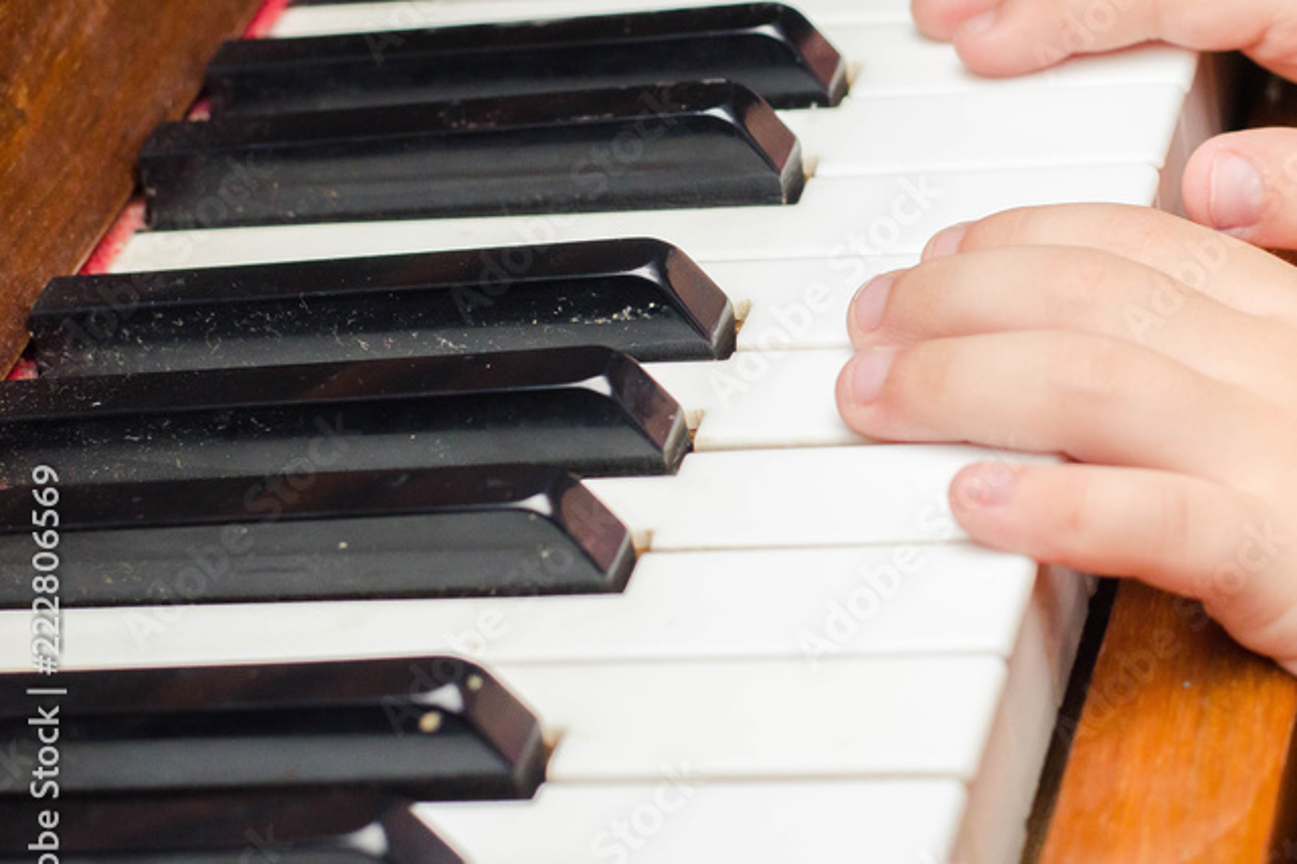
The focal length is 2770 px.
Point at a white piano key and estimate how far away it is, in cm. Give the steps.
Position in the image: (697, 231)
Edges: (114, 264), (1158, 191)
Span in pixels = sqrt((1158 - 114)**2 + (264 - 191)**2) = 1047 px
Physical span ~ 14.3 cm
Depth = focal length * physical span / span in pixels = 2770 * 14.3 / 1047 = 37.8 cm
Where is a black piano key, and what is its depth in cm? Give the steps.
Position in the image: (387, 312)
Edges: (29, 324), (721, 294)
Span in pixels = sqrt((721 - 29)**2 + (324 - 294)**2) = 693 px
Physical span ~ 9.1 cm
Depth = focal length * physical span / span in pixels = 2770 * 9.1 / 693 = 36.4 cm
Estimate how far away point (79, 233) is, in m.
0.394
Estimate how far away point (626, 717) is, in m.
0.313
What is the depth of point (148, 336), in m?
0.372
